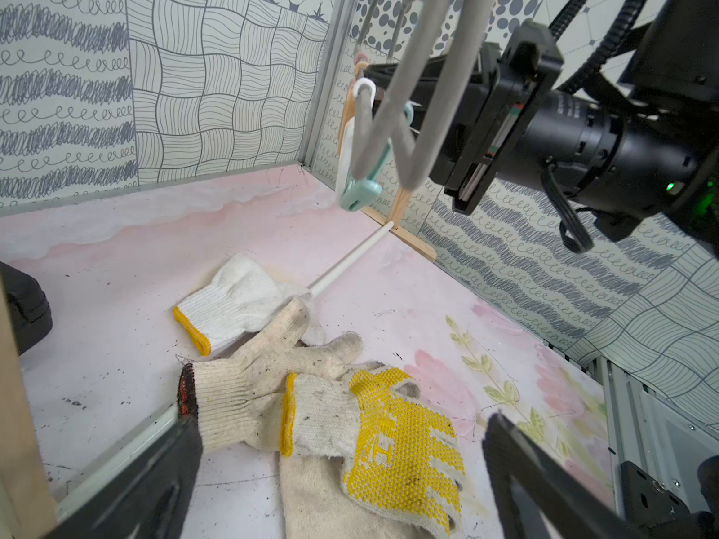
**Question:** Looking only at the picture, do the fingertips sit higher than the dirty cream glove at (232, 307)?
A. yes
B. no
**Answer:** B

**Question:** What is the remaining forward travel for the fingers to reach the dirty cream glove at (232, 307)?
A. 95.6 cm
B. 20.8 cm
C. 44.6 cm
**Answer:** B

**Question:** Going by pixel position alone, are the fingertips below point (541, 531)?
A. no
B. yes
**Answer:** A

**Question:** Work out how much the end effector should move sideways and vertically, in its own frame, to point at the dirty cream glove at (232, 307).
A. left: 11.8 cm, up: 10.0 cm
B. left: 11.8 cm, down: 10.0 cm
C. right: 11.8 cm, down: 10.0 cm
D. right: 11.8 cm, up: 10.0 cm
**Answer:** B

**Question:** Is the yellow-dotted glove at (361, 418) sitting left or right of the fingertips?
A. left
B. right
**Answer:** B

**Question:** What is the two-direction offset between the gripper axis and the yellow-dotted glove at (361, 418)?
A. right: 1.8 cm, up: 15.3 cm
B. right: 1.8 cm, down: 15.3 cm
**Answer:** B

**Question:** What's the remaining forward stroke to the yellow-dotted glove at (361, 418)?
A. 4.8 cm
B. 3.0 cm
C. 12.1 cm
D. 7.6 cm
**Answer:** C

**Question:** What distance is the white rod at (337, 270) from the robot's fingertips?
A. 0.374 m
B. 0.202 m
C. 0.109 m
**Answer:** A

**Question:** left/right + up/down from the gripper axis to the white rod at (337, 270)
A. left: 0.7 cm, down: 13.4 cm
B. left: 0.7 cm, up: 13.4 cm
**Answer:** A

